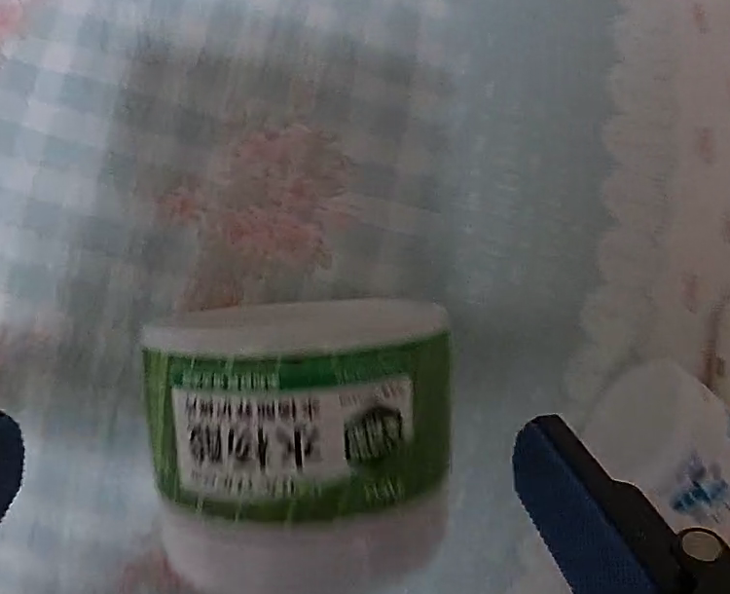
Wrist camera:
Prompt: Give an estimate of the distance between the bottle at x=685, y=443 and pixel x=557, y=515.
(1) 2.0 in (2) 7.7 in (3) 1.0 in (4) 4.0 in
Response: 4

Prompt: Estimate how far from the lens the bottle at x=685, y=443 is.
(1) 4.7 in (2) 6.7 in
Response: 2

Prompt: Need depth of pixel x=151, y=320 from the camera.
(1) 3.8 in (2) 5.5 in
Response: 2

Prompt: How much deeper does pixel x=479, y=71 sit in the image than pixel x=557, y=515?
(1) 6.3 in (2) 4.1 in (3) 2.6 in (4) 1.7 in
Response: 3

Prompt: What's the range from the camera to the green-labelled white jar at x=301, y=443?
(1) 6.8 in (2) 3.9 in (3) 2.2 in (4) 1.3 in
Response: 2

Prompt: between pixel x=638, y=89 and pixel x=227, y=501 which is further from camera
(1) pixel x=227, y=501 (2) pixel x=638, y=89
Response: 2

